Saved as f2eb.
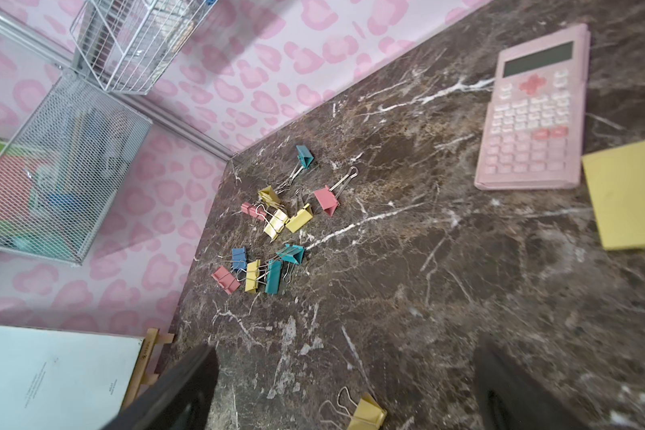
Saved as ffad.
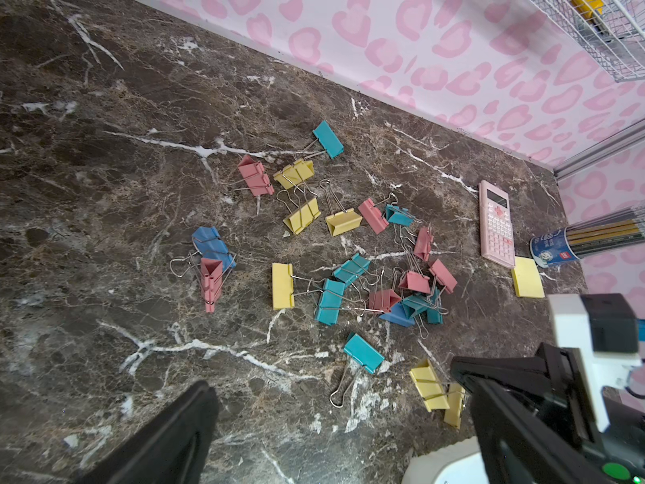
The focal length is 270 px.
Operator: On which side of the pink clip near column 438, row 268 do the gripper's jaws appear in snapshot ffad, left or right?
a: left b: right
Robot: a
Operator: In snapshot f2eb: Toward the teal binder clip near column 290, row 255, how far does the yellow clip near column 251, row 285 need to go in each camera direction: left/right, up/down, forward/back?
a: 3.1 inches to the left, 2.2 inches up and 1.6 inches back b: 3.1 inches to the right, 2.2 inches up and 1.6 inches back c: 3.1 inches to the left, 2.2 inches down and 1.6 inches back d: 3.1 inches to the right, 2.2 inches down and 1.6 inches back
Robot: b
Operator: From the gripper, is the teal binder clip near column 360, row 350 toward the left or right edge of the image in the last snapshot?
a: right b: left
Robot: a
